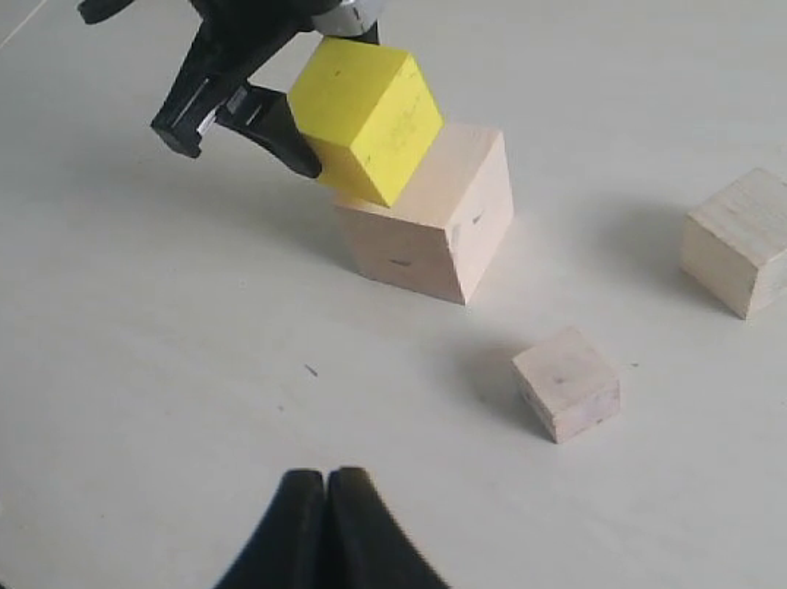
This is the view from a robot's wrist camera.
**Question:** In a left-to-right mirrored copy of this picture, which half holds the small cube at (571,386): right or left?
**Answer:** Left.

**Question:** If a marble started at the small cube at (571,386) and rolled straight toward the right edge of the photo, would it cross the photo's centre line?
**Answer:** No.

